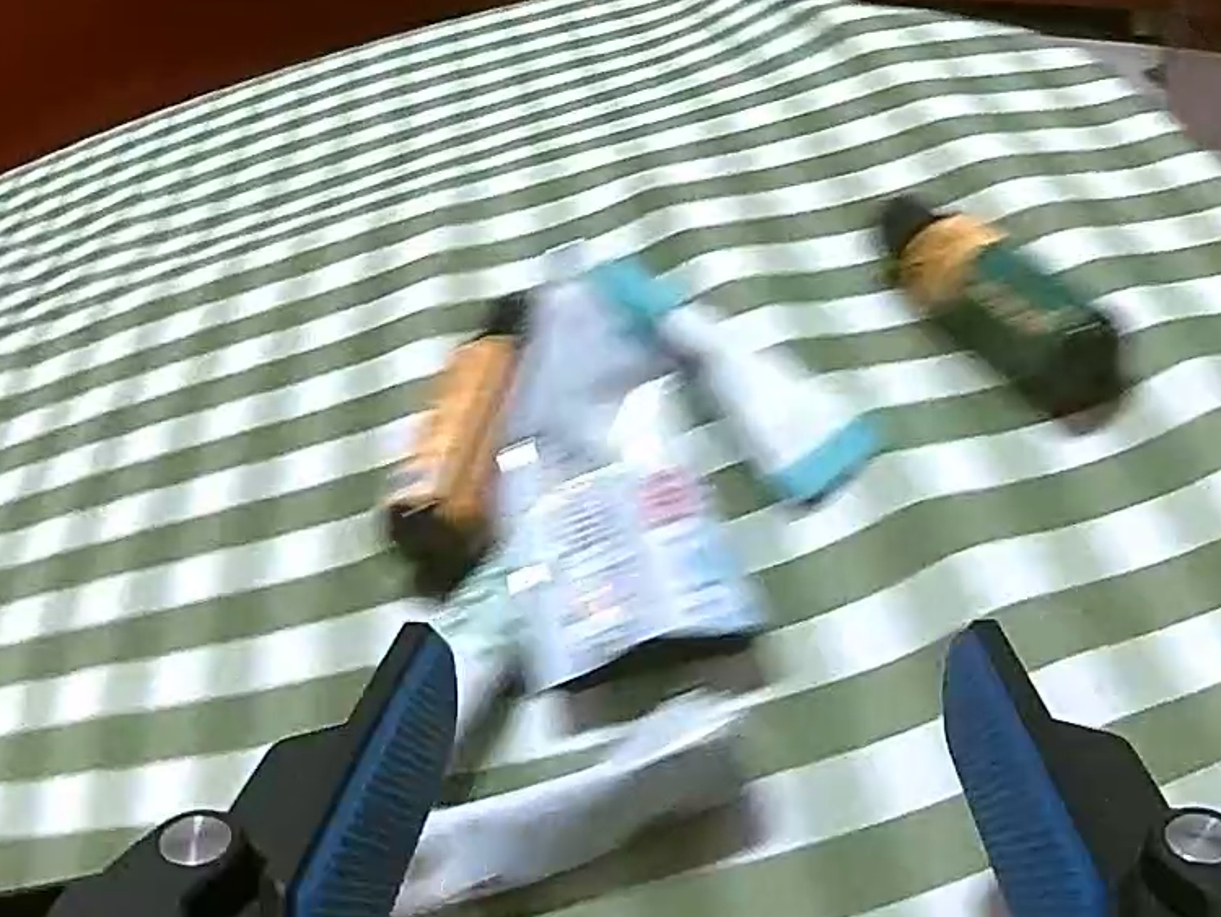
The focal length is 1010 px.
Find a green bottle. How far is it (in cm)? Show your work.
Location: (967, 279)
Opposite edges: (967, 345), (1033, 260)
Size in the image = √((1033 − 967)² + (345 − 260)²) = 108 px
True size ≈ 2.4 cm
Depth = focal length × true size / size in the image = 1010 × 2.4 / 108 = 22.4 cm
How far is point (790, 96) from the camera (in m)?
0.33
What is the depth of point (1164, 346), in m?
0.21
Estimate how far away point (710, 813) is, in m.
0.15
